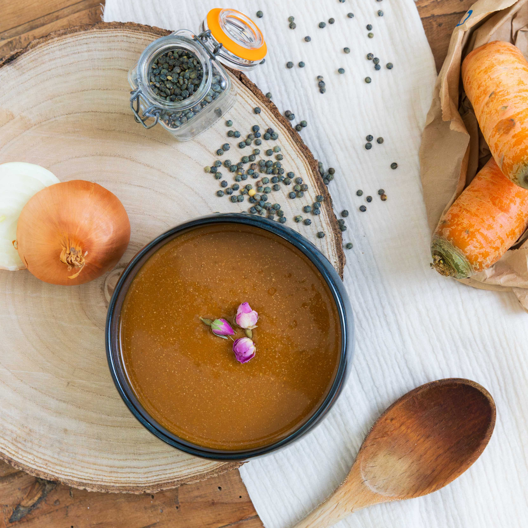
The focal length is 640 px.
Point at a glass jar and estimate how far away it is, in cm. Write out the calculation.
Location: (203, 78)
Endpoints: (137, 121), (253, 22)
Apparent span = √((253 - 137)² + (121 - 22)²) = 153 px
Real span ≈ 9.5 cm
Depth = focal length · real span / apparent span = 640 · 9.5 / 153 = 39.7 cm
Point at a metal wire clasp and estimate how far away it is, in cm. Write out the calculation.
Location: (146, 112)
Endpoints: (132, 91), (154, 125)
Apparent span = √((154 - 132)² + (125 - 91)²) = 40 px
Real span ≈ 2.5 cm
Depth = focal length · real span / apparent span = 640 · 2.5 / 40 = 40.0 cm
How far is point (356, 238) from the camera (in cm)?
46.1
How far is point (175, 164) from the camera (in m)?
0.415
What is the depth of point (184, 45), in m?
0.395
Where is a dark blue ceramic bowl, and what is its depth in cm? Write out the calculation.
Location: (294, 241)
Endpoints: (110, 367), (348, 299)
Apparent span = √((348 - 110)² + (367 - 299)²) = 248 px
Real span ≈ 14.3 cm
Depth = focal length · real span / apparent span = 640 · 14.3 / 248 = 36.9 cm
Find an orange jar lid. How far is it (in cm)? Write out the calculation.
Location: (228, 38)
Endpoints: (209, 12), (264, 56)
Apparent span = √((264 - 209)² + (56 - 12)²) = 70 px
Real span ≈ 4.4 cm
Depth = focal length · real span / apparent span = 640 · 4.4 / 70 = 40.2 cm
